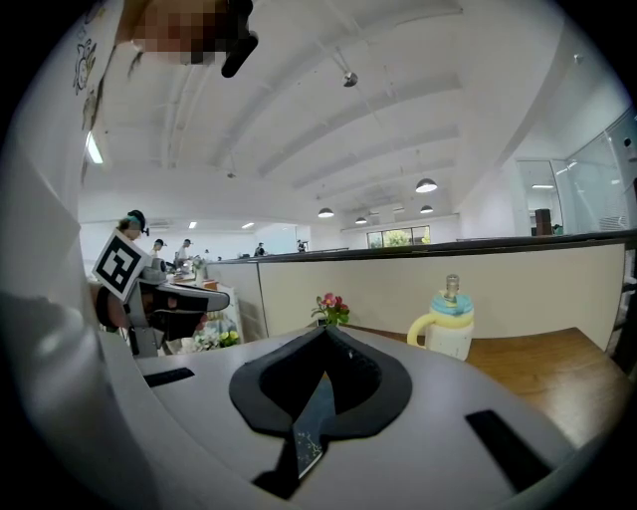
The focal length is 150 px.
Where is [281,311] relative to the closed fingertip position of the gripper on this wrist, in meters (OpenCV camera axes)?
(-0.250, 0.282, 0.706)

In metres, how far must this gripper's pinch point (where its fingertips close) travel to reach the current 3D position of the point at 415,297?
0.420

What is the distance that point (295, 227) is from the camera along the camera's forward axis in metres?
5.215

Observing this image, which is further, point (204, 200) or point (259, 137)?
point (204, 200)

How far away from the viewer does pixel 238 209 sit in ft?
12.470

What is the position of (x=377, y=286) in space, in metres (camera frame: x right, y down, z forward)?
(0.172, 0.111, 0.481)

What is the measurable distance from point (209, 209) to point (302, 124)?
3002 mm

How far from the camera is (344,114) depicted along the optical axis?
229.8 centimetres

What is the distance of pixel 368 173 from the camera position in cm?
423.3

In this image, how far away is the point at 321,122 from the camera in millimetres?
2484

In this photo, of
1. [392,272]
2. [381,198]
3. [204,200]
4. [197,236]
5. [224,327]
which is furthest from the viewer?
[381,198]

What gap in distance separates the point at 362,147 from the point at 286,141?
1.855 m

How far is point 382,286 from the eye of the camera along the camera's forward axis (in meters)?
0.472

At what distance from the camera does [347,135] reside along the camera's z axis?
287.8 centimetres

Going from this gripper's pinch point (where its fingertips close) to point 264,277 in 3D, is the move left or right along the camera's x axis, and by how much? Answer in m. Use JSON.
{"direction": "left", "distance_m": 0.381}

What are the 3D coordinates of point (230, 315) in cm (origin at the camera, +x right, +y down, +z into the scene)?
(-66.6, 43.4, 90.3)

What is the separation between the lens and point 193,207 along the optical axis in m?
2.894

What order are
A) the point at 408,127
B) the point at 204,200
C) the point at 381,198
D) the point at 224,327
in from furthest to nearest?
the point at 381,198, the point at 204,200, the point at 408,127, the point at 224,327

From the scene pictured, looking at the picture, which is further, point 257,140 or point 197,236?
point 197,236

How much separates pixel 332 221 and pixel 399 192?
9.051 feet

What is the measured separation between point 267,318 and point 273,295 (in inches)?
8.25

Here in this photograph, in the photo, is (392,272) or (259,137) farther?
(259,137)

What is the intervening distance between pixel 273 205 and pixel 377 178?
3434 mm

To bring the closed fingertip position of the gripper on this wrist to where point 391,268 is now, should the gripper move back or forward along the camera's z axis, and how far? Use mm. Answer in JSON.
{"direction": "forward", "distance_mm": 346}

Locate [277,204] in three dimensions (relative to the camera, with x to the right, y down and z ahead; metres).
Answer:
(-1.580, -1.566, 4.622)

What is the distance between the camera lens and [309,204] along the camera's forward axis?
17.722 feet

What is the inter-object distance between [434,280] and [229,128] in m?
3.704
